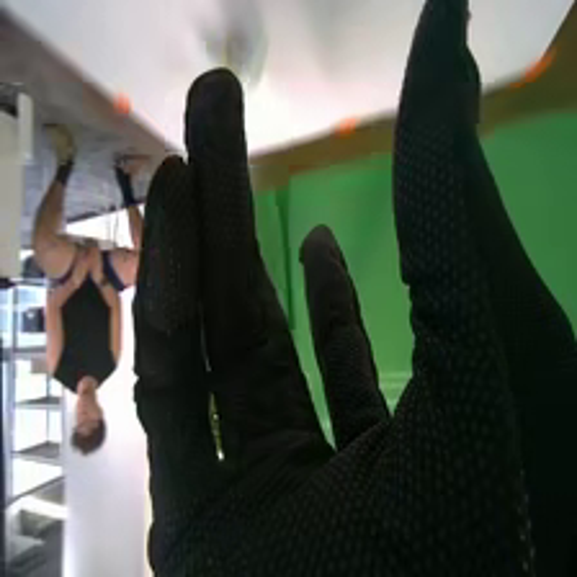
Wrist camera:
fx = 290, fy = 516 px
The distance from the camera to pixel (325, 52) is 0.192 metres.
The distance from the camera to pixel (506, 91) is 0.236 metres.
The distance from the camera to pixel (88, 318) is 1.945 metres.
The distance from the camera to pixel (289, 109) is 0.241 metres.
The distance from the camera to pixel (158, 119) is 0.238 metres.
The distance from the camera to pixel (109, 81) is 0.200 metres.
